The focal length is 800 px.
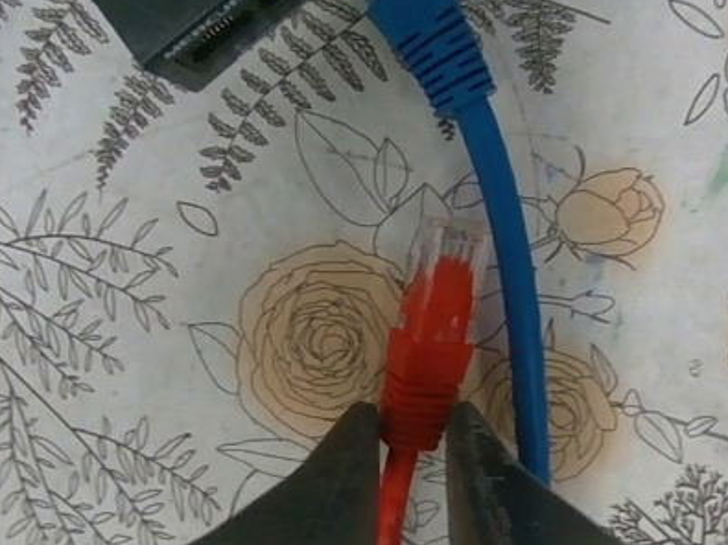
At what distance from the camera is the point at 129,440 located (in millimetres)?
160

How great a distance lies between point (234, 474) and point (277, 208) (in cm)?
5.3

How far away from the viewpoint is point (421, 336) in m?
0.14

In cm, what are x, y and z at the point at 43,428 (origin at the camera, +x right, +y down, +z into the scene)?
(-6.4, 3.1, 16.2)

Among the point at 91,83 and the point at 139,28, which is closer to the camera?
the point at 139,28

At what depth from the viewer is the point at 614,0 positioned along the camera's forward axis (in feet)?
0.47

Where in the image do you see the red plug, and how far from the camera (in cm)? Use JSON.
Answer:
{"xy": [435, 304], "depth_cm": 14.3}

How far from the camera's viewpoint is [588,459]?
14.7 cm

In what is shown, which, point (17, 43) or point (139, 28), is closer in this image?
point (139, 28)

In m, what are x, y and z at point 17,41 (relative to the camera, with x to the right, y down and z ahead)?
(-0.065, -0.043, 0.158)

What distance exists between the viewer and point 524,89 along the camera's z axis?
0.14 m

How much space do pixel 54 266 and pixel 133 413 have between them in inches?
1.28

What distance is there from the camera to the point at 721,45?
5.50 inches

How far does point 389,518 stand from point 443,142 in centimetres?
7.1

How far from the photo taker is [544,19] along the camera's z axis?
0.472 ft

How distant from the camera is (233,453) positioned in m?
0.16

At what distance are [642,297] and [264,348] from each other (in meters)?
0.07

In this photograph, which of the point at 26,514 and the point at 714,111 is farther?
the point at 26,514
